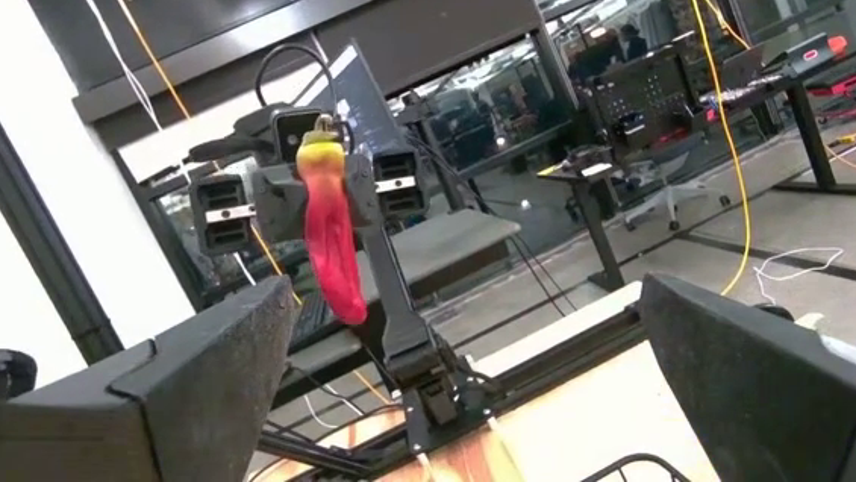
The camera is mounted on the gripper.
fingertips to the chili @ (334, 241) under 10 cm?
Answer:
nope
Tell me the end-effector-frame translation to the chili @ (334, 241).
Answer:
left 7.5 cm, down 8.0 cm, forward 20.4 cm
